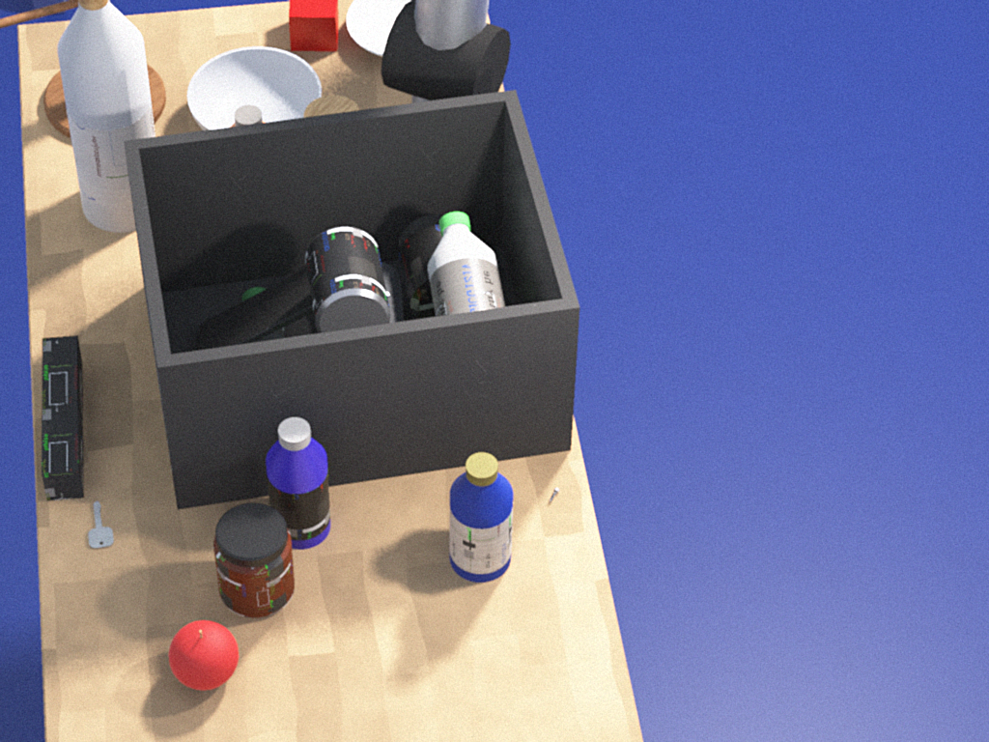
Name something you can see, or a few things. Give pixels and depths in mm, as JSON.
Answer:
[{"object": "bottle", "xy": [299, 483], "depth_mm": 2393}, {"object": "cube", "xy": [313, 25], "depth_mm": 2897}]

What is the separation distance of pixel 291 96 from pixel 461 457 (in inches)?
21.88

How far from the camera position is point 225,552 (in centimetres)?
235.4

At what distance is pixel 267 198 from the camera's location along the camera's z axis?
2.61 metres

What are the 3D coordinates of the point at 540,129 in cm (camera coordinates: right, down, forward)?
(7.6, -39.8, 416.7)

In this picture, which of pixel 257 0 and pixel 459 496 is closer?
pixel 459 496

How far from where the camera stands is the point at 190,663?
232.8 cm

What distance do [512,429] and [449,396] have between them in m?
0.09

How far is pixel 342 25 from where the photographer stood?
9.701 ft

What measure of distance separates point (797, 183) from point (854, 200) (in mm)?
97

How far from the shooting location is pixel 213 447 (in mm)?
2441

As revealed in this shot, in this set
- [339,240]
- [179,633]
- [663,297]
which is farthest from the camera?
[663,297]

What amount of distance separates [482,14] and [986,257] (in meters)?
1.60

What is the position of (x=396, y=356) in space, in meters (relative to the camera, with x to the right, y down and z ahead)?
(-0.093, -0.013, 2.391)

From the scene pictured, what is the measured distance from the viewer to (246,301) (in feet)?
8.59

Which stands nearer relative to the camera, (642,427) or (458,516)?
(458,516)

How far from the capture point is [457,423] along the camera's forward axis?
2.49 meters

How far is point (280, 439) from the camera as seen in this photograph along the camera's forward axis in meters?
2.37
